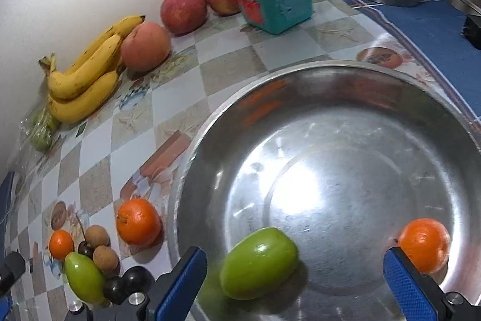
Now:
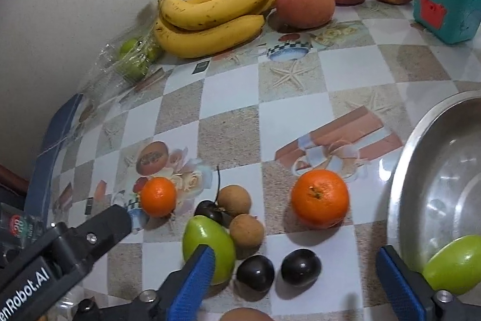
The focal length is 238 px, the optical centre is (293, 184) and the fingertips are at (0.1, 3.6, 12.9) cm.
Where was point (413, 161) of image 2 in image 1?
[195, 169]
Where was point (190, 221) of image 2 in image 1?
[66, 258]
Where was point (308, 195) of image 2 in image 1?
[120, 222]
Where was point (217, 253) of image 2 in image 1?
[84, 278]
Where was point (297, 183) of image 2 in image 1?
[117, 213]
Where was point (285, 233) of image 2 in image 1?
[131, 255]
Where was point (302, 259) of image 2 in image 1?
[132, 274]
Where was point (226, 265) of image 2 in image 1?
[95, 287]
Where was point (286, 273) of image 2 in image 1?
[125, 287]
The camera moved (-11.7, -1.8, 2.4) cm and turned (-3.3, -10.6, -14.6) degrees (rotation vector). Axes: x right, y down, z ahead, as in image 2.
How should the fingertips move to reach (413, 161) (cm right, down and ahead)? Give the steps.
Match in image 1: (195, 169)
Lens distortion: too large to triangulate
Depth ~ 14.4 cm
Right of the camera ~ 8.0 cm
Down from the camera ~ -1.5 cm
Offset = (right, down, depth) - fingertips = (8.0, -1.5, 14.4) - (0.1, 3.6, 12.9) = (7.9, -5.1, 1.5) cm
Between the fingers? no
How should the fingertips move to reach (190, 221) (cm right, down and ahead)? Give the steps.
Match in image 1: (66, 258)
Lens distortion: too large to triangulate
Depth ~ 14.7 cm
Right of the camera ~ -6.9 cm
Down from the camera ~ 2.5 cm
Offset = (right, down, depth) - fingertips = (-6.9, 2.5, 14.7) - (0.1, 3.6, 12.9) = (-7.0, -1.1, 1.8) cm
Between the fingers? no
